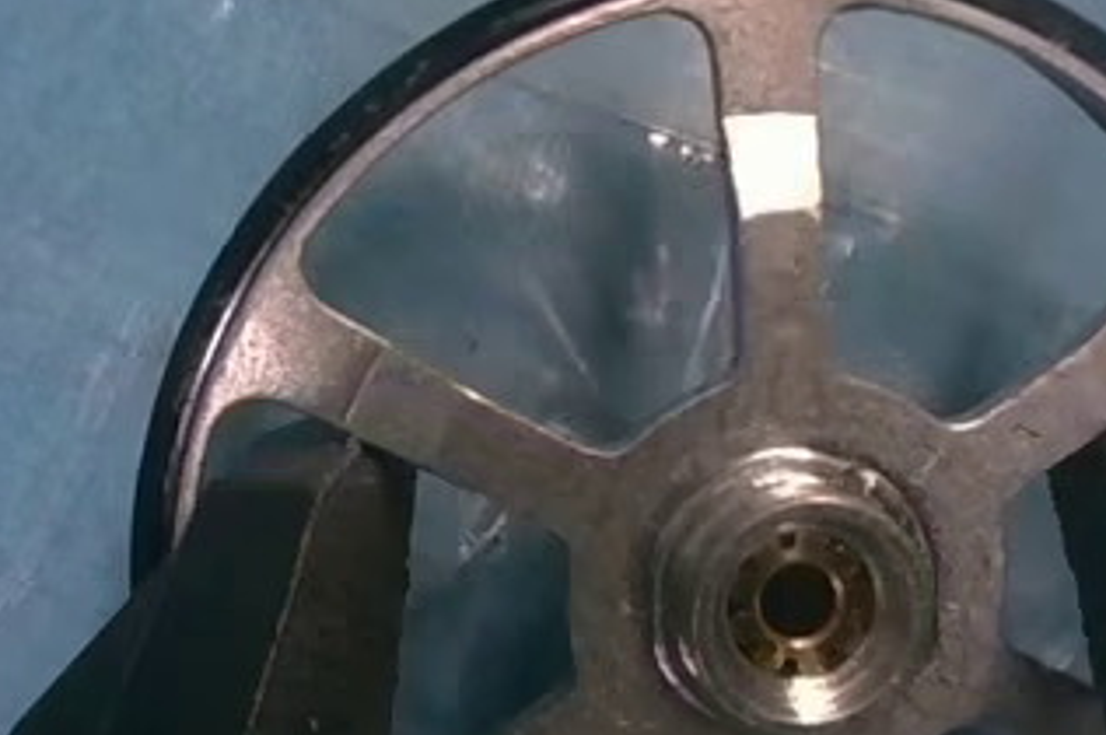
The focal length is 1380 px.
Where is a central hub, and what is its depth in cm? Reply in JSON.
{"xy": [792, 565], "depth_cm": 8.8}
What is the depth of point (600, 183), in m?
0.123
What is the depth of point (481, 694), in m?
0.114
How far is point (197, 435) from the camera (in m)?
0.090
